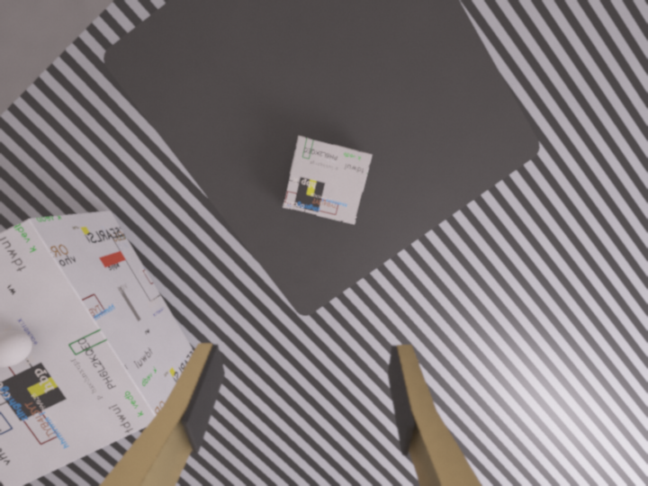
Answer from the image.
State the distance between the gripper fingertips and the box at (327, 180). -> 20.8 centimeters
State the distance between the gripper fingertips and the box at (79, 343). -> 21.5 centimeters
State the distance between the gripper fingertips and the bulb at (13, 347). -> 23.0 centimeters
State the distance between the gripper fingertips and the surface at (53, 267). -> 22.0 centimeters
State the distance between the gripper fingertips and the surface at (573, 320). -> 38.4 centimeters
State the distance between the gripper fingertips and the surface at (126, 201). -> 28.9 centimeters
